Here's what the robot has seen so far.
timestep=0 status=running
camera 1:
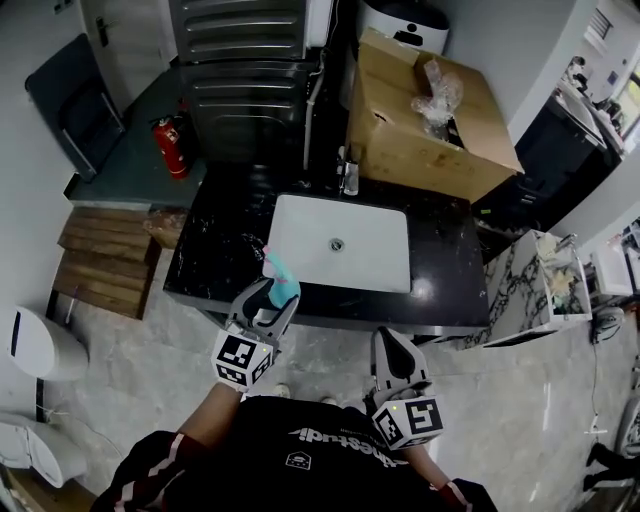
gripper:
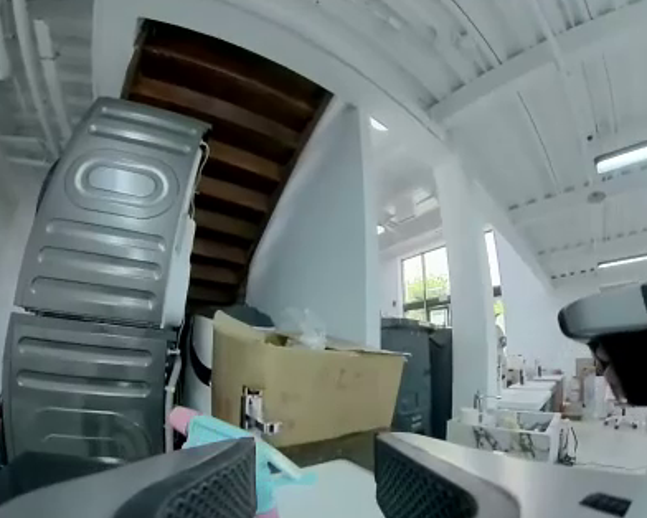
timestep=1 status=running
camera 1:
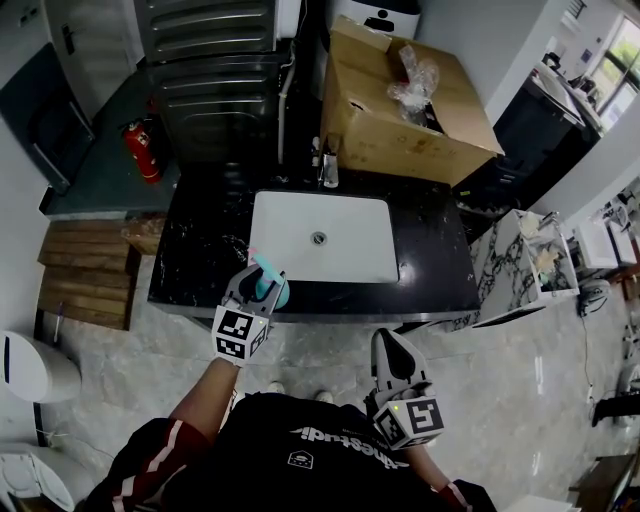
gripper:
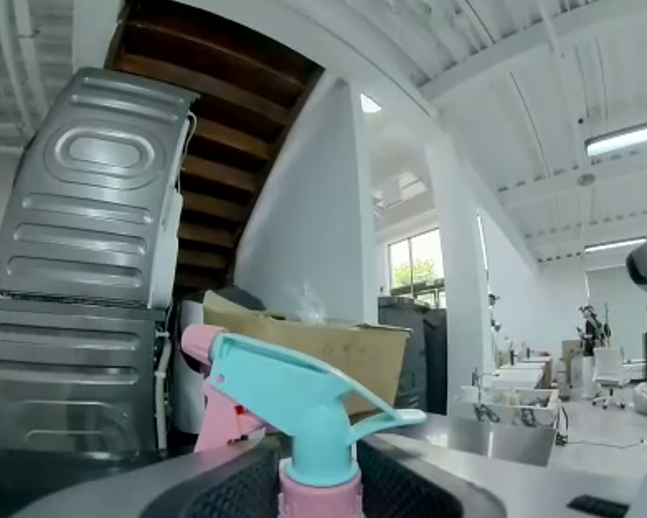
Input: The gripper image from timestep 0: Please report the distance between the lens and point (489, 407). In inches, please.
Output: roughly 37.1 inches
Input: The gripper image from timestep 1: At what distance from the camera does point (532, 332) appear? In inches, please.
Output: roughly 190.9 inches
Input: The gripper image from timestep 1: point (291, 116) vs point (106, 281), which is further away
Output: point (291, 116)
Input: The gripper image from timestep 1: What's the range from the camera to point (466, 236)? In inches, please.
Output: roughly 62.8 inches
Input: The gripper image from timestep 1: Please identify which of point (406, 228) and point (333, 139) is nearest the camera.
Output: point (333, 139)
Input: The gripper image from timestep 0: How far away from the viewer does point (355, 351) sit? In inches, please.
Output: roughly 27.3 inches
